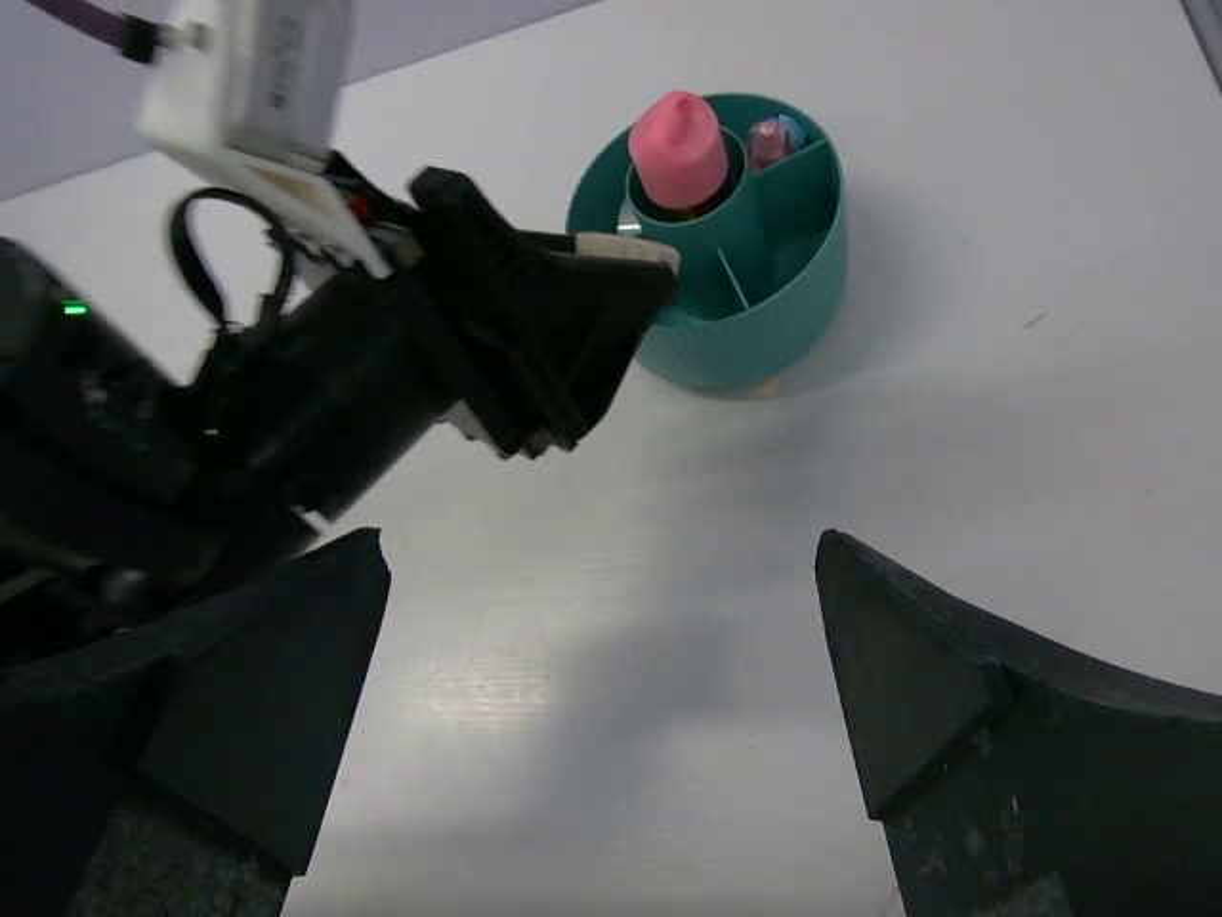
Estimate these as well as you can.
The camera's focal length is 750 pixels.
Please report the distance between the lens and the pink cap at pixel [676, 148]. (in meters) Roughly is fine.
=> From the lens, the pink cap at pixel [676, 148] is about 0.33 meters away.
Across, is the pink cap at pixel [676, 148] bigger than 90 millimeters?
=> No
